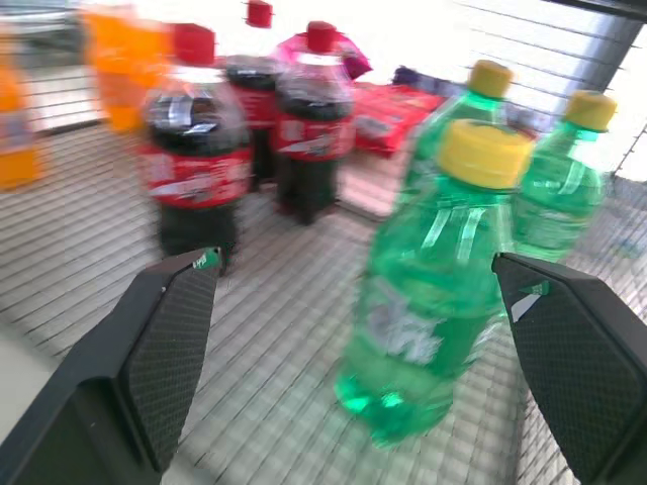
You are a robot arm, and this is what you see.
The distance between the lens and the spot at pixel <580, 329> is 7 cm.
Relative to the spot at pixel <553, 325>, the spot at pixel <358, 382> is further back by 13 cm.
The spot at pixel <199, 260> has a depth from the camera of 9 cm.
The distance between the lens and the spot at pixel <501, 369> is 27 cm.
Of the spot at pixel <416, 141> and the spot at pixel <171, 392>, the one nearer the lens is the spot at pixel <171, 392>.
distance from the spot at pixel <501, 369> to the spot at pixel <416, 141> is roughly 17 cm
